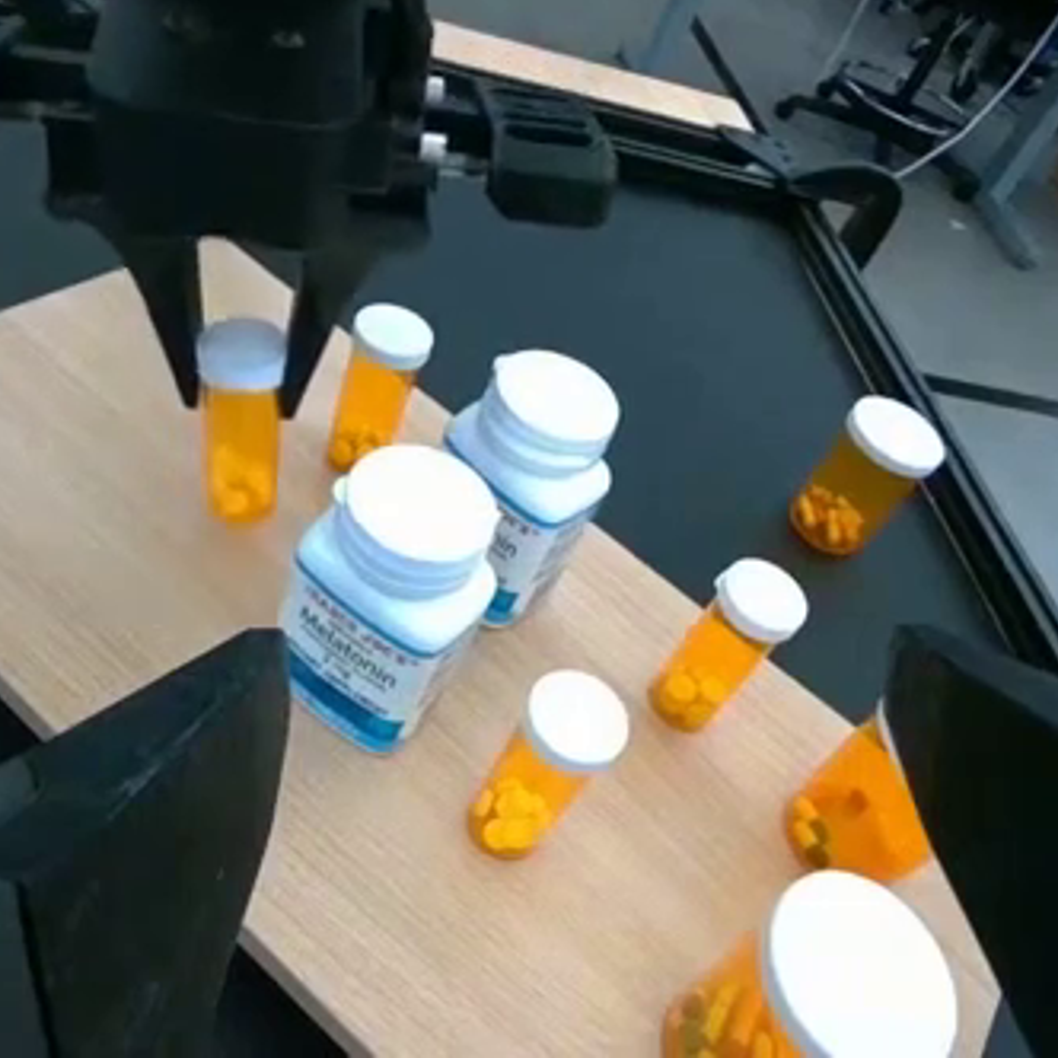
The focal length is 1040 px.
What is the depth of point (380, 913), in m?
0.27
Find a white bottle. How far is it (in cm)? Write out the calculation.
Location: (393, 581)
Edges: (300, 541), (466, 635)
Apparent size = √((466 − 300)² + (635 − 541)²) = 191 px
Physical size ≈ 4.9 cm
Depth = focal length × physical size / apparent size = 1040 × 4.9 / 191 = 26.7 cm
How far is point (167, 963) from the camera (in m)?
0.08
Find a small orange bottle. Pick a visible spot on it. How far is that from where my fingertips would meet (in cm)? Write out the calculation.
Where the fingertips would meet: pixel (588, 664), depth ≈ 10.9 cm
Small orange bottle: pixel (887, 454), depth ≈ 45.6 cm
Forward = object depth − fingertip depth = 45.6 − 10.9 = 34.7 cm
Right of the fingertips ≈ 16.6 cm
Down from the fingertips ≈ -3.4 cm
Total distance = √(forward² + right² + down²) = √(34.7² + 16.6² + (-3.4)²) = 38.6 cm
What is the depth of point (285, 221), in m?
0.20
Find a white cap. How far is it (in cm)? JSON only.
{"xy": [858, 989], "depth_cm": 22.1}
